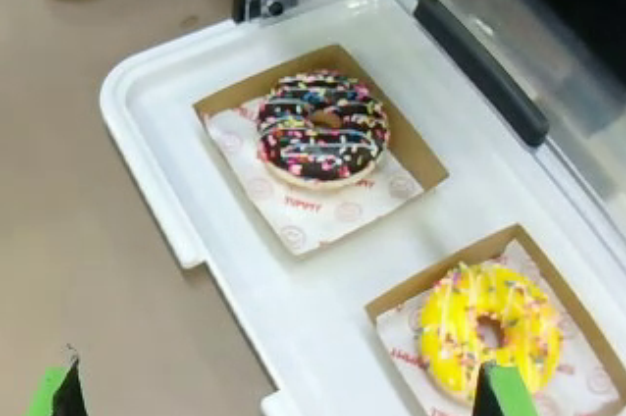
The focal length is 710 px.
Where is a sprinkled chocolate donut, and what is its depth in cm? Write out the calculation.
Position in the image: (324, 132)
Opposite edges: (258, 129), (387, 129)
Apparent size = 387 − 258 = 129 px
Physical size ≈ 9.1 cm
Distance from the camera = focal length × physical size ÷ apparent size = 710 × 9.1 ÷ 129 = 50.1 cm
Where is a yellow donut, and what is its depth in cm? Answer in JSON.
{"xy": [485, 297], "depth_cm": 42.7}
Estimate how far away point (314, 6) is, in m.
0.575
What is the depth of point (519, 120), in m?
0.302
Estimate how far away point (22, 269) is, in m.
0.469
